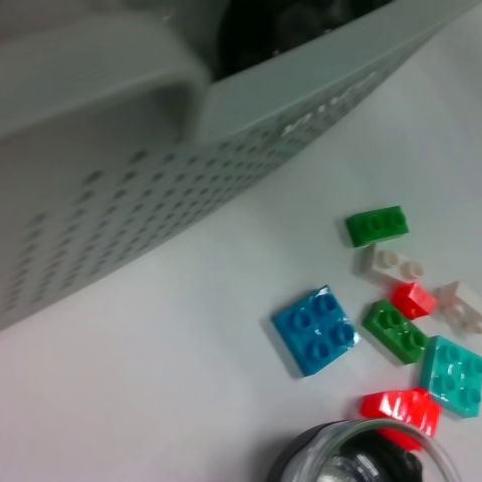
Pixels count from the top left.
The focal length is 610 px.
**Question:** From the camera's view, is it untrue that the white block @ 463,306 is not to the right of the blue block @ 317,333?
**Answer:** yes

**Question:** Which sits closer to the frame's right border: the white block @ 463,306 or the green block @ 385,321?
**Answer:** the white block

**Question:** If the image were mistakenly rotated 180 degrees, which side of centre would the green block @ 385,321 land on, right or left?
**Answer:** left

